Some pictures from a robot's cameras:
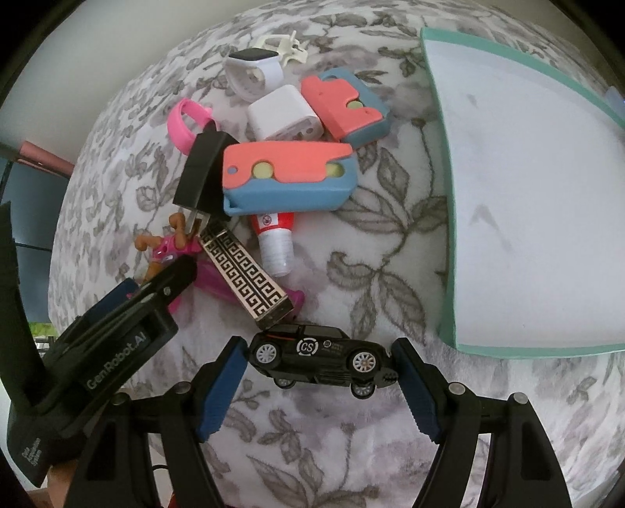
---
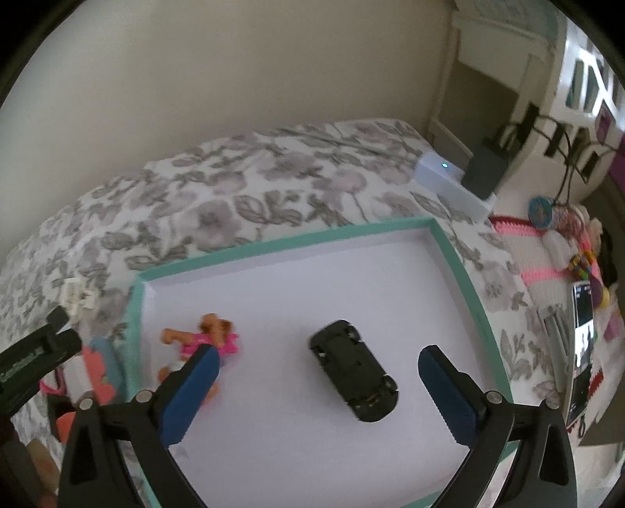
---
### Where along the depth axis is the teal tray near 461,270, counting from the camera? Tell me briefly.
Depth: 19 centimeters.

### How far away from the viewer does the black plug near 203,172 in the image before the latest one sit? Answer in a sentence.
It's roughly 12 centimeters from the lens.

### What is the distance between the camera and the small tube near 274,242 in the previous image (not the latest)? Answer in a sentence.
I'd say 13 centimeters.

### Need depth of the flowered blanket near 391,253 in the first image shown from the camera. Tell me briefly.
13 centimeters or so.

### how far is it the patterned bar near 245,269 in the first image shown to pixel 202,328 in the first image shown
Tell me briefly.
roughly 7 centimeters

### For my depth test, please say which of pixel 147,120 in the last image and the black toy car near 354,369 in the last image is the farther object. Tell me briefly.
Pixel 147,120 in the last image, I'd say.

